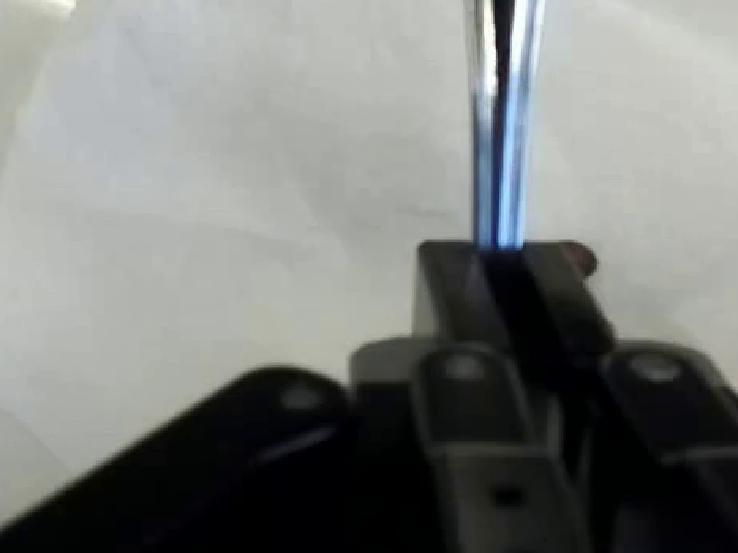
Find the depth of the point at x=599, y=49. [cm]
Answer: 27.0 cm
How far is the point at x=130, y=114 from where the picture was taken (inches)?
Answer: 11.8 in
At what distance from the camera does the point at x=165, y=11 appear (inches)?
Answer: 11.6 in
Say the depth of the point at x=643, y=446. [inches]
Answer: 4.6 in
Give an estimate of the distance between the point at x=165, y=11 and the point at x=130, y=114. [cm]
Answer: 2.9 cm
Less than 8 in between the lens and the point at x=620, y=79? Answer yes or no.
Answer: no
